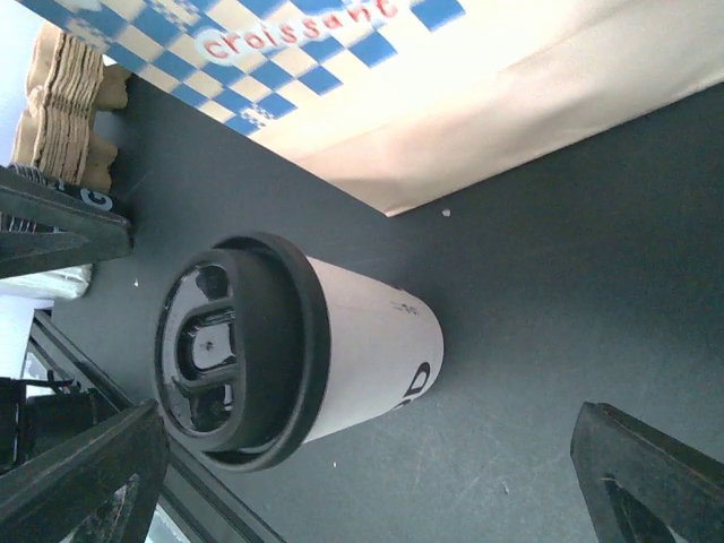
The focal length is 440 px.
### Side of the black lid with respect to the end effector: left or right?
left

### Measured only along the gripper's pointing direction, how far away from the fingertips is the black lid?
1.4 in

